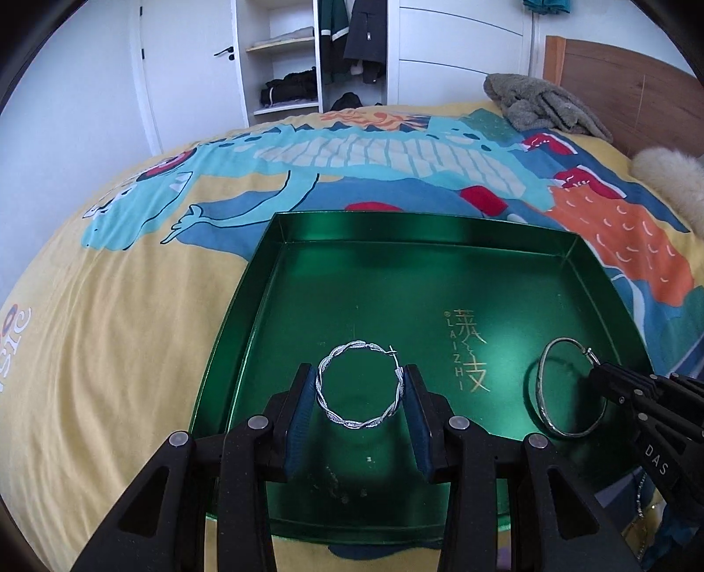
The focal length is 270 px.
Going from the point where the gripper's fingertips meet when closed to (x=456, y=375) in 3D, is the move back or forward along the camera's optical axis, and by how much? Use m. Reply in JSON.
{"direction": "forward", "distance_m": 0.022}

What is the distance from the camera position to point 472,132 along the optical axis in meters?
0.53

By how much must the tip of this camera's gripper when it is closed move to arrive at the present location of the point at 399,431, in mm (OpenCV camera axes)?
(22, 35, 0)

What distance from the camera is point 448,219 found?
0.698 ft

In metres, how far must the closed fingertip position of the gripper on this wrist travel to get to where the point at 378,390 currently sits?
0.03

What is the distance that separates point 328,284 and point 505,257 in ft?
0.53

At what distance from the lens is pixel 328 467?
118mm

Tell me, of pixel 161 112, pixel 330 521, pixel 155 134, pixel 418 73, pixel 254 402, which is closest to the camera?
pixel 330 521

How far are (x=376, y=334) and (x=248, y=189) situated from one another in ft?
0.90

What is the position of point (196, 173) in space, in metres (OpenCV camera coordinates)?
(-0.300, -0.235, 0.400)

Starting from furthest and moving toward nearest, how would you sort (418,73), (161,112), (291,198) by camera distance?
(161,112) > (418,73) > (291,198)

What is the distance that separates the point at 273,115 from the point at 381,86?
618mm

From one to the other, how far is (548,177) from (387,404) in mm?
459

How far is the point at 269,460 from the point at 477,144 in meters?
0.61

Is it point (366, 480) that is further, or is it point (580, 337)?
point (580, 337)

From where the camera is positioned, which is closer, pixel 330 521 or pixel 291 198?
pixel 330 521

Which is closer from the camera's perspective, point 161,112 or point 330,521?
point 330,521

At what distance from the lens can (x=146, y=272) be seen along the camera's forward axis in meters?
0.22

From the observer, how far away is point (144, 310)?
0.613ft

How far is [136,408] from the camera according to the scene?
0.13 m

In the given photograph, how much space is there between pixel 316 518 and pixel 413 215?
220 mm

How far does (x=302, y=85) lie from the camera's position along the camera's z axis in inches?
41.28

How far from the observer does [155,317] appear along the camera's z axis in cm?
18.2

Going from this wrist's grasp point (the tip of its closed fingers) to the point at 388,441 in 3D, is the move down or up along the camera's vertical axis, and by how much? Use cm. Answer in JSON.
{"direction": "down", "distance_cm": 3.9}

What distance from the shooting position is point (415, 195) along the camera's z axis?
0.28 metres

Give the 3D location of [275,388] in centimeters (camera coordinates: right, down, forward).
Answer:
(-4.9, 5.2, 14.8)

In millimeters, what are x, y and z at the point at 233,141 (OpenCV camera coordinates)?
(-306, -390, 534)
